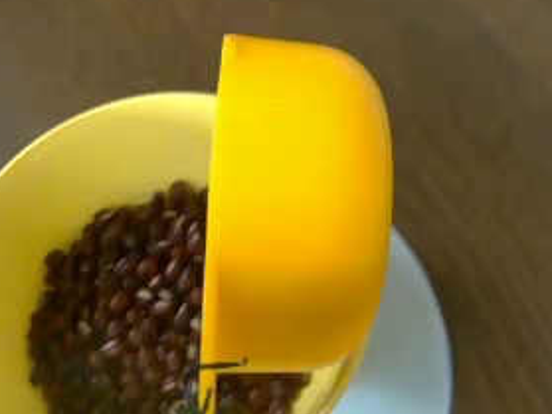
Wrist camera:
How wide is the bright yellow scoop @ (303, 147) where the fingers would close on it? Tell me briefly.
Close to 34 millimetres.

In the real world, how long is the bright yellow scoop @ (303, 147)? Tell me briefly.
Maybe 64 millimetres.

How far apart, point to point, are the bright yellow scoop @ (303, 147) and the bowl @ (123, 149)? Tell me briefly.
Around 108 millimetres, point to point.

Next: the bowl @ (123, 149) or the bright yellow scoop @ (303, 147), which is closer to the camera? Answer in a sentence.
The bright yellow scoop is the nearer one.

